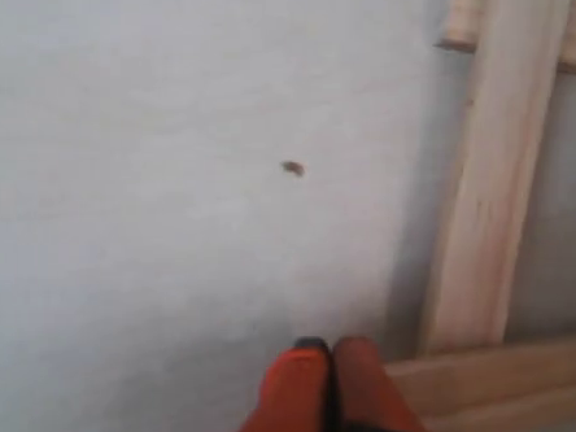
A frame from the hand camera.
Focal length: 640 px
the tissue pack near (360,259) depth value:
Tissue pack not found
distance from camera to the spot at (513,72):
14.3 cm
